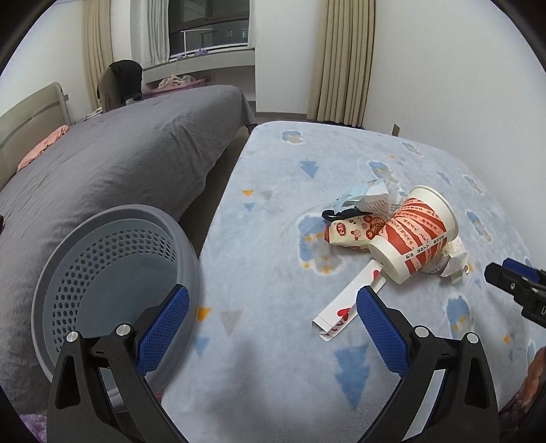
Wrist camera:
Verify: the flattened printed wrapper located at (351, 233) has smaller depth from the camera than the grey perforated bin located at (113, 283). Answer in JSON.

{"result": true}

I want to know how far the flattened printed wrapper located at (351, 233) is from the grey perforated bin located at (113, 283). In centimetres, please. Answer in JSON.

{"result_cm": 38}

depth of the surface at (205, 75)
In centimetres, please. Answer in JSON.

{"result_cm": 200}

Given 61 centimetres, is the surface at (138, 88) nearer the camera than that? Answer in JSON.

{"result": false}

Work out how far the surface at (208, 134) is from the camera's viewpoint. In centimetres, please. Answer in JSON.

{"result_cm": 73}

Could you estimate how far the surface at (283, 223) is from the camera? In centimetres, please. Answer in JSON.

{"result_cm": 25}

